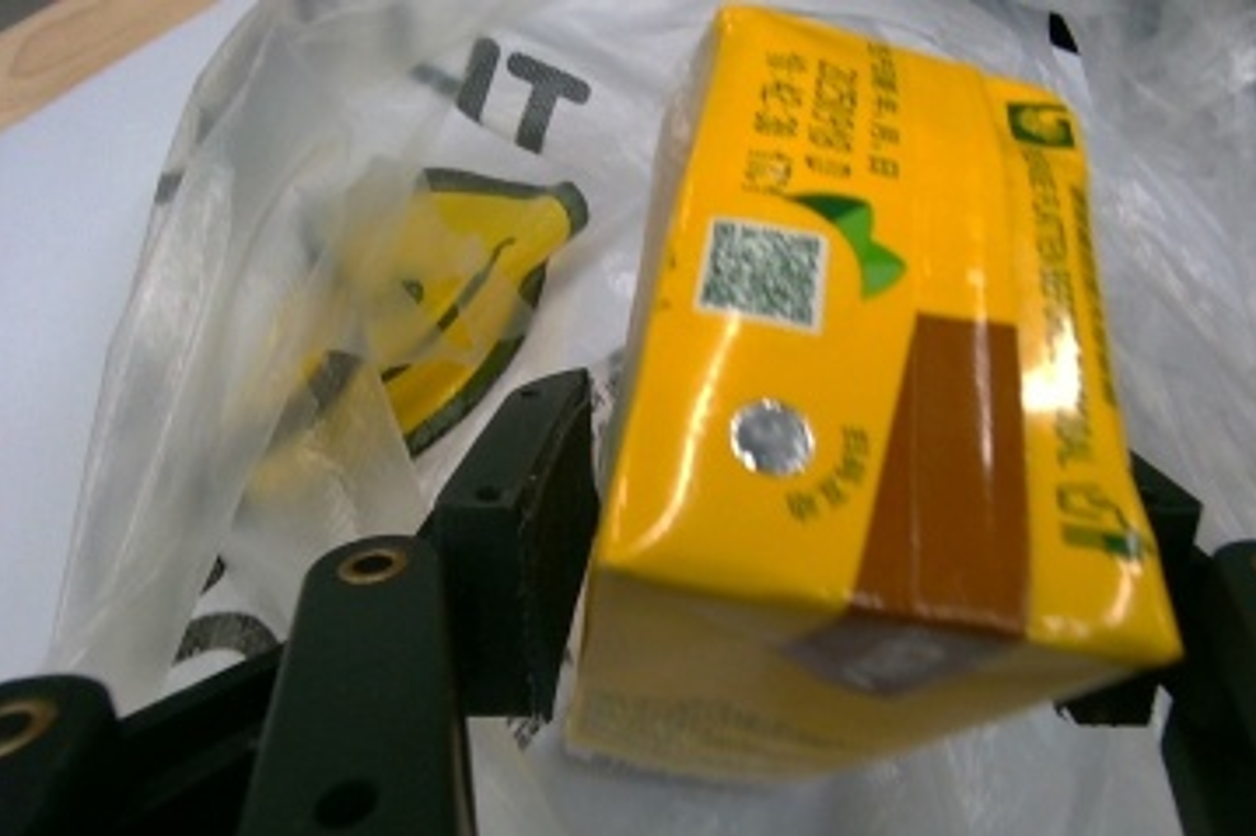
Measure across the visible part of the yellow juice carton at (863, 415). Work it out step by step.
Actual span ≈ 3.7 cm
Edge pixels: (627, 376), (1124, 459)
Span in pixels = √((1124 − 627)² + (459 − 376)²) = 504 px
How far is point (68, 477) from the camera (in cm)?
15.0
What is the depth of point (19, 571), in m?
0.140
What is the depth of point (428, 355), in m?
0.155
